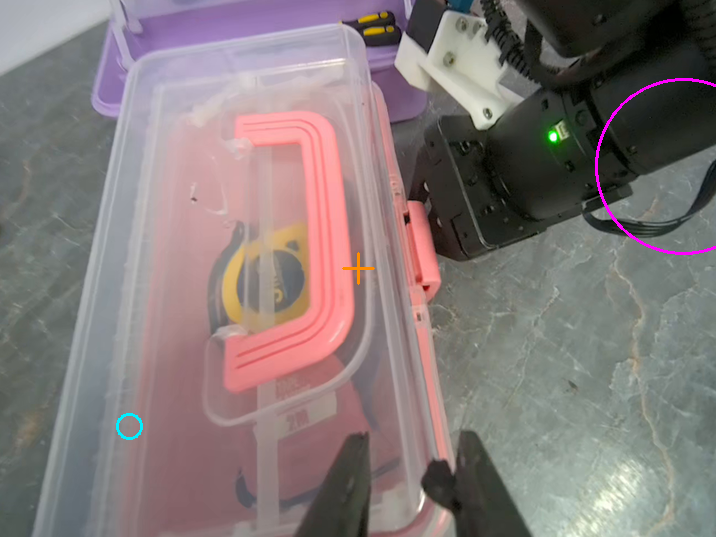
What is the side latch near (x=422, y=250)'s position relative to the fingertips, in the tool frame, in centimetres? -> I'd say 1.1 cm right, 0.0 cm up and 10.4 cm forward.
